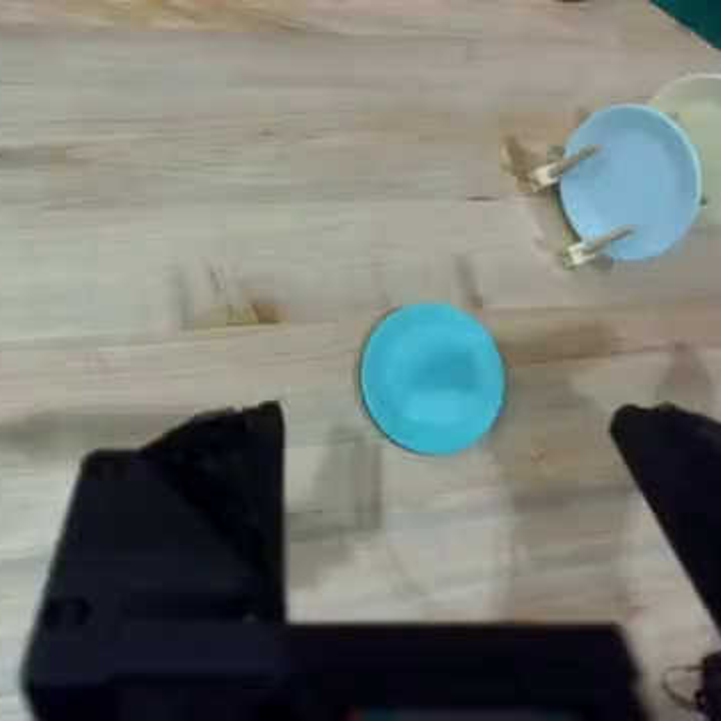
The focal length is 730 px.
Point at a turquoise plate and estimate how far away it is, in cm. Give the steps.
Pixel: (429, 377)
Opposite edges: (430, 303), (430, 453)
Span in the image = 453 - 303 = 150 px
Physical span: about 6.7 cm
Depth = focal length * physical span / span in the image = 730 * 6.7 / 150 = 32.6 cm
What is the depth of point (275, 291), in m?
0.321
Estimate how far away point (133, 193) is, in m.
0.315
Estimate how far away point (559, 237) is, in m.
0.356
